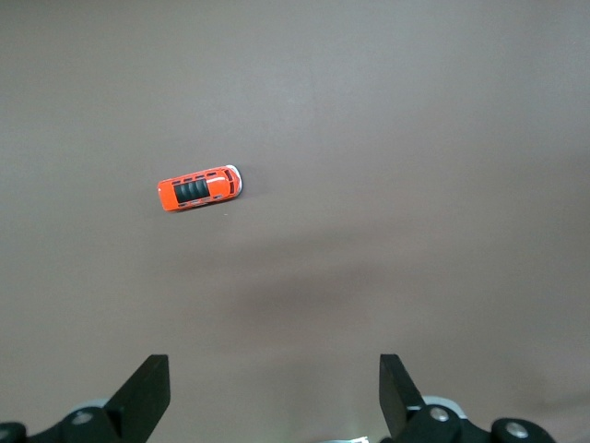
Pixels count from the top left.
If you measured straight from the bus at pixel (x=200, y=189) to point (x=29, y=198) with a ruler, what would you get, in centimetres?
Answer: approx 29.9 cm
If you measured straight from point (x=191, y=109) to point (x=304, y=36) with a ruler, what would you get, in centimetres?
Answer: approx 20.9 cm
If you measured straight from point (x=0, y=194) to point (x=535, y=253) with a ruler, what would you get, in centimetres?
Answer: approx 90.7 cm
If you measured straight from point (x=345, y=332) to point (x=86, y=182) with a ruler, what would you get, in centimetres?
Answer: approx 50.8 cm
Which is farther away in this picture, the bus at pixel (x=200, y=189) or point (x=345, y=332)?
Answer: Point (x=345, y=332) is farther.
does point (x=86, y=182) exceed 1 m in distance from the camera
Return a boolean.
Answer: False
